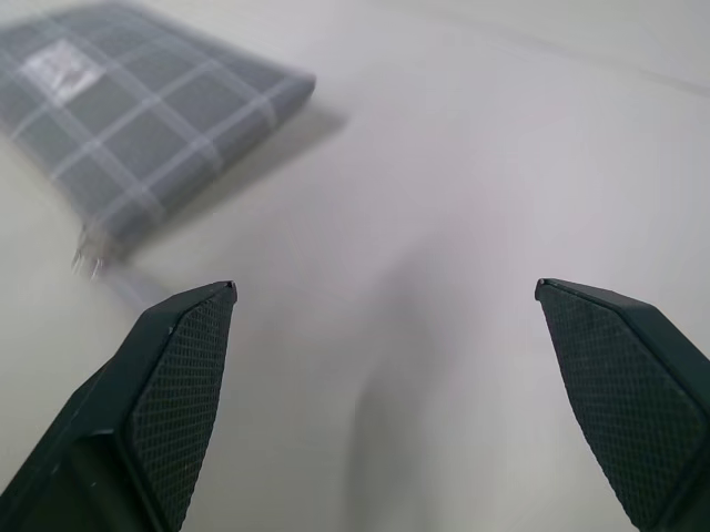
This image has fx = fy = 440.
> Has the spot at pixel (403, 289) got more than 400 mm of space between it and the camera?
Nope
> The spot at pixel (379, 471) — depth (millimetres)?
137 mm
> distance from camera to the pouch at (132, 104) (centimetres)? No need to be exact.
23 cm
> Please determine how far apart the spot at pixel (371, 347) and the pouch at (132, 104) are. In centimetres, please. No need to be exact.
18 cm
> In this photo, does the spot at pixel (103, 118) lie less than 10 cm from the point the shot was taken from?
Nope
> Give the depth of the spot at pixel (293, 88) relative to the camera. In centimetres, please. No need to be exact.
23 cm
